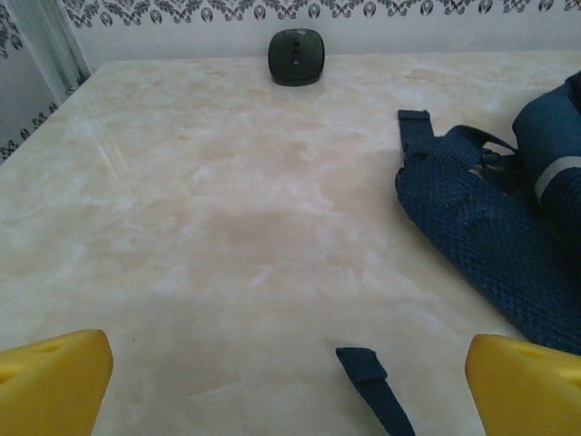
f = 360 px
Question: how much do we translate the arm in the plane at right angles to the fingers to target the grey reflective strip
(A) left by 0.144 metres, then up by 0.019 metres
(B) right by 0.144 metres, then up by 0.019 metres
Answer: B

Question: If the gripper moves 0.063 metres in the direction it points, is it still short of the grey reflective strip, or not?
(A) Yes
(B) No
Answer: A

